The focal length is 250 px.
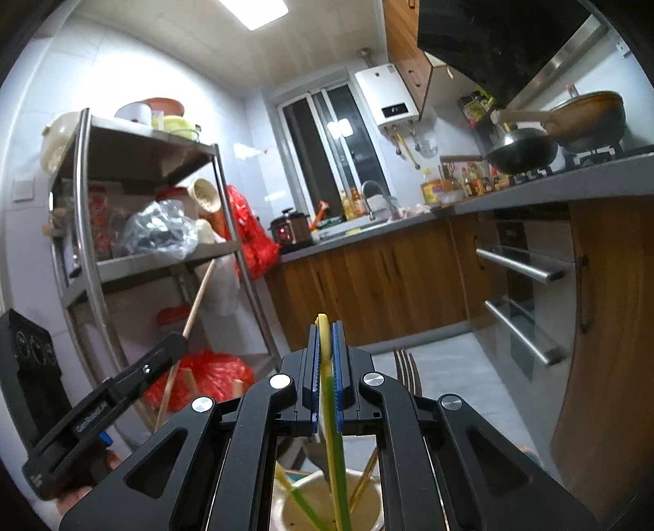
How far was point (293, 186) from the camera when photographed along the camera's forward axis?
6.603 feet

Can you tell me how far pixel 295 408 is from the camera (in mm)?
71

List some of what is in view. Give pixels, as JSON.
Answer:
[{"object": "steel shelf rack", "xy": [85, 228]}, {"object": "fork", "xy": [404, 364]}, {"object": "yellow-green utensil", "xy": [327, 392]}]

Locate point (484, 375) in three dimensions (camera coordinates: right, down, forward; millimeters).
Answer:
(735, 497, 941)

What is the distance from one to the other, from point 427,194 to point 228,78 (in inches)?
76.26

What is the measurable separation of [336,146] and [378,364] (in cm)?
179.6

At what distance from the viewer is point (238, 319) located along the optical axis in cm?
127.6

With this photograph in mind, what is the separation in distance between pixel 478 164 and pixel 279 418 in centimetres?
179.6

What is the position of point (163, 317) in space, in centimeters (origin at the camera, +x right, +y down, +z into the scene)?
(-58.6, 16.8, 75.4)

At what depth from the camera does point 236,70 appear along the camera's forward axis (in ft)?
5.02

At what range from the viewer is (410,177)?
1800 mm

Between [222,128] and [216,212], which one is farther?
[222,128]

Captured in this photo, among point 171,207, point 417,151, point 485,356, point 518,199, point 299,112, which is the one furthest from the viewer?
point 299,112

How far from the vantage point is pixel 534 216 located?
42.7 cm

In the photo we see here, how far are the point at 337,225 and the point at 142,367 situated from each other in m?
1.96

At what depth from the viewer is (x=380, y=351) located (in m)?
1.54

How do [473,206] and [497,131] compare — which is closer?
[473,206]

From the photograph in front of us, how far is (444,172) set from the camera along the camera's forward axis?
1584 mm
